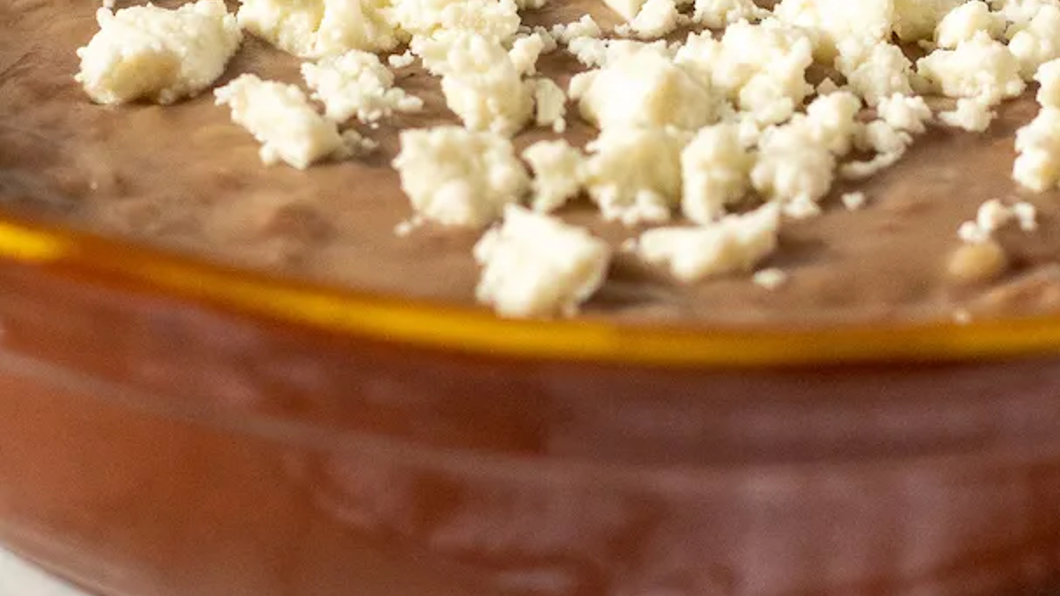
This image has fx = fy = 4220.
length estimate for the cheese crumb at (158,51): 17 mm
